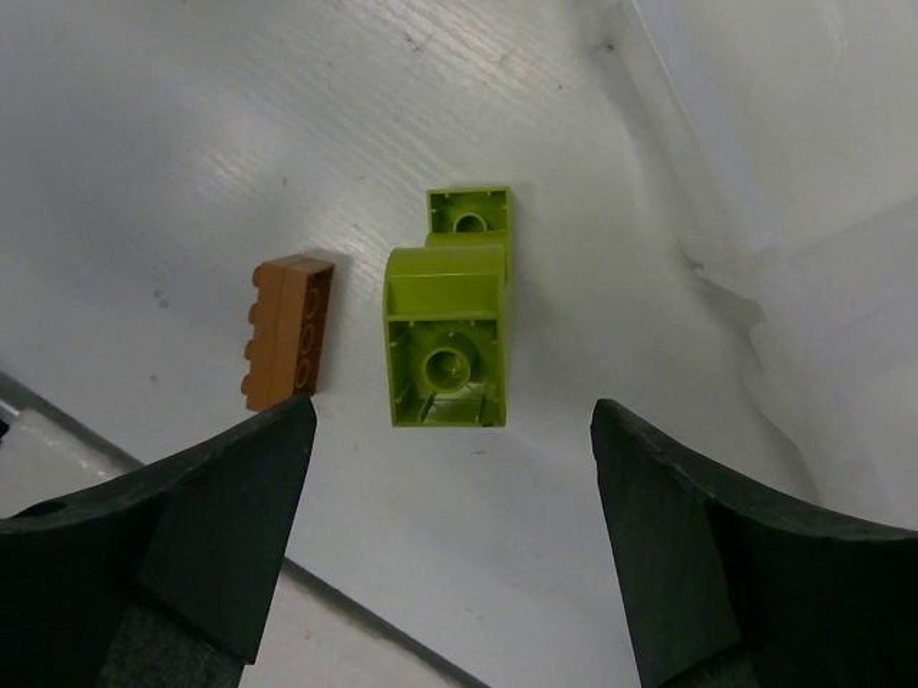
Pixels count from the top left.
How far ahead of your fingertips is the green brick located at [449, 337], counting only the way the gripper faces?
Around 18mm
